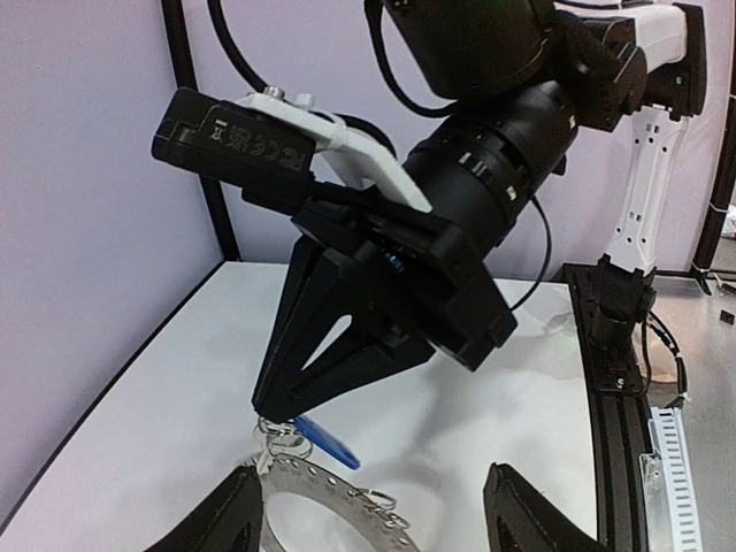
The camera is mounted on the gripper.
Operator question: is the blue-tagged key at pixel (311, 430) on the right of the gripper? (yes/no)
No.
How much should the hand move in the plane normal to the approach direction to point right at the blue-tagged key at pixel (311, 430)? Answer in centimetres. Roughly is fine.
3 centimeters left and 5 centimeters down.
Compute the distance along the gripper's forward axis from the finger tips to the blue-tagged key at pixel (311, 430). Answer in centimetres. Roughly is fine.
7 centimeters.
